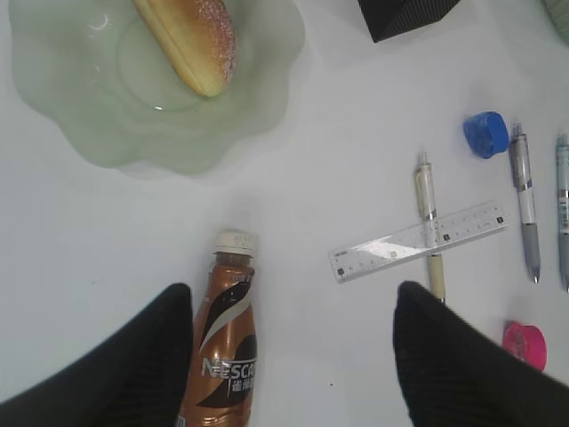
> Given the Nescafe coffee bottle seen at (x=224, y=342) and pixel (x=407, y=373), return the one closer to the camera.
Pixel (x=407, y=373).
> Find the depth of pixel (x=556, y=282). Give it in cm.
41.7 centimeters.
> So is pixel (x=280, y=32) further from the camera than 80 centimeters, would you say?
Nope.
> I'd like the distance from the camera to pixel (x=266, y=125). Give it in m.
0.360 meters.
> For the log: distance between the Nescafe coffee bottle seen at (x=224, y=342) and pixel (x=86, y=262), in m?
0.141 meters.
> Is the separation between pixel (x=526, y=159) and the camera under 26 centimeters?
Nope.
